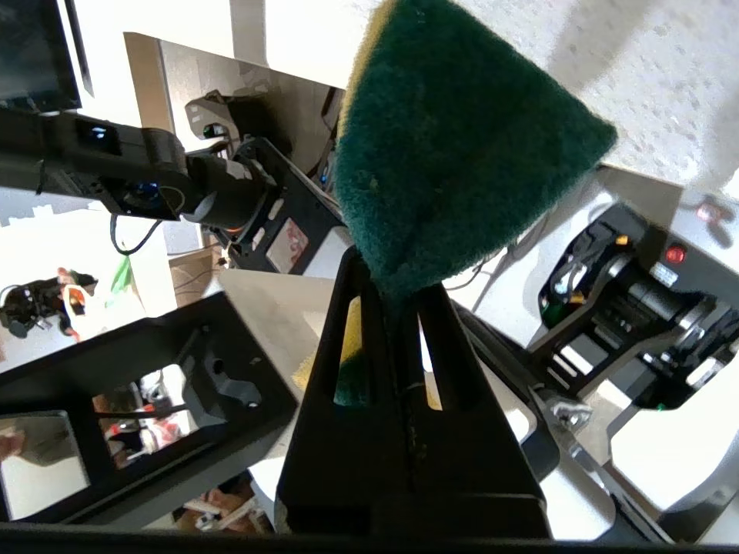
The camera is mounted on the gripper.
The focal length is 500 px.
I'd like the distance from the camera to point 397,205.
10.5 cm
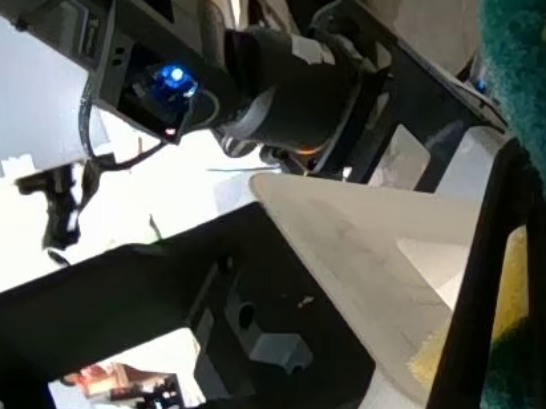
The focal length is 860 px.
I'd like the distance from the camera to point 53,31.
53.5 cm
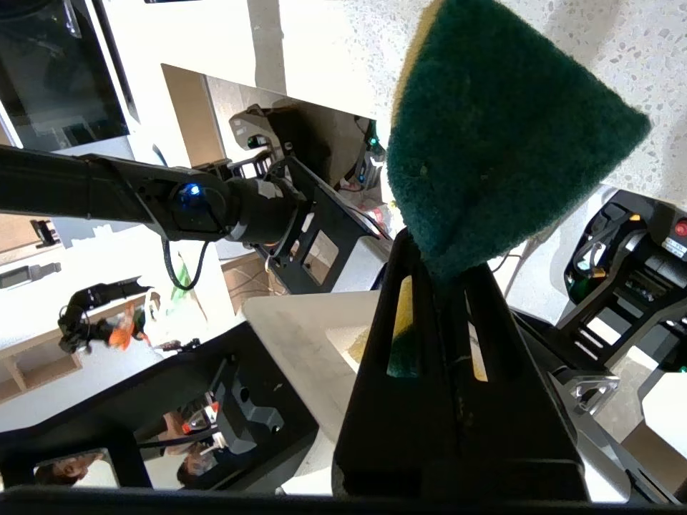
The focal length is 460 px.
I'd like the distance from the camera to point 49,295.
329.1 cm
